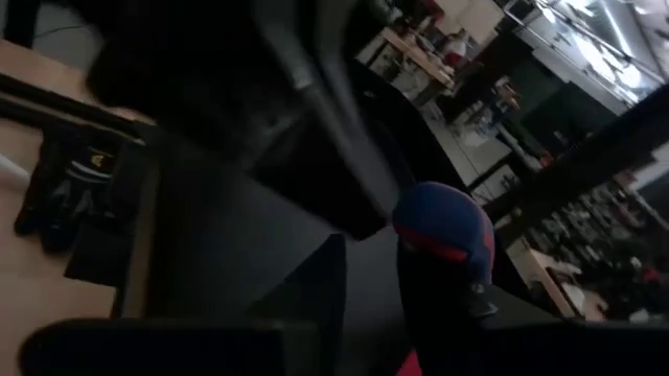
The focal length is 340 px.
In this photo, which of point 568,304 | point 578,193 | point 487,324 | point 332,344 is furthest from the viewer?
point 568,304

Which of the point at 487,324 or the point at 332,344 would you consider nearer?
the point at 487,324

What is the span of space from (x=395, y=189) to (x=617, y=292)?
8.137 ft

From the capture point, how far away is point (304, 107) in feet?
0.277

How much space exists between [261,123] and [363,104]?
0.254 meters

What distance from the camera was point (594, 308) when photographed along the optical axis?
5.864ft

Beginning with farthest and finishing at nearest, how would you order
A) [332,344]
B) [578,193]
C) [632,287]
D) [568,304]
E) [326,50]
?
[632,287]
[568,304]
[578,193]
[326,50]
[332,344]

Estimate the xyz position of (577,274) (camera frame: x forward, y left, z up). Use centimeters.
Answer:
(200.6, -144.1, -50.5)

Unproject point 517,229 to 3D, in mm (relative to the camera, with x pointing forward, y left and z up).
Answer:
(1172, -630, -137)

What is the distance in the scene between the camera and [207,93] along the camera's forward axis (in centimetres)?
8.5

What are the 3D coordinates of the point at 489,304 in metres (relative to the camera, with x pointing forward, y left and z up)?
(0.063, -0.028, -0.021)

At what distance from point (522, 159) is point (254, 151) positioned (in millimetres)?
2724

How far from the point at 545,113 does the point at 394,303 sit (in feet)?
9.042

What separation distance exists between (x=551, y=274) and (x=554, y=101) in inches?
52.34

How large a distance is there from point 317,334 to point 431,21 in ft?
8.039

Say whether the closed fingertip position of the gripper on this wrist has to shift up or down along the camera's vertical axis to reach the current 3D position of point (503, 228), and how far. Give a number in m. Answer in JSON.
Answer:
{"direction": "down", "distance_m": 0.118}

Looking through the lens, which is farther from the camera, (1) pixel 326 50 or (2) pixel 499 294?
(1) pixel 326 50

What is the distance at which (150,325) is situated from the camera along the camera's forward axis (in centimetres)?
3.5

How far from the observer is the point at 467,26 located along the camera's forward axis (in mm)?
2111

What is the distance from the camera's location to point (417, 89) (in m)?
2.524

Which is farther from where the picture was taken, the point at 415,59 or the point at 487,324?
the point at 415,59

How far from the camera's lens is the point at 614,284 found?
2.030 metres

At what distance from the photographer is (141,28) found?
0.068 meters

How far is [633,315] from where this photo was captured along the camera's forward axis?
6.516ft

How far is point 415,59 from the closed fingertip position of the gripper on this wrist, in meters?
2.374

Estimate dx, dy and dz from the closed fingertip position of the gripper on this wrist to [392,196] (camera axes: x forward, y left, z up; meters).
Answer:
(0.178, -0.037, 0.013)

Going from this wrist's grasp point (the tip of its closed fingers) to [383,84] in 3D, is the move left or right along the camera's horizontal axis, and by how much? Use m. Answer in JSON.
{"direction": "right", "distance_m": 0.034}
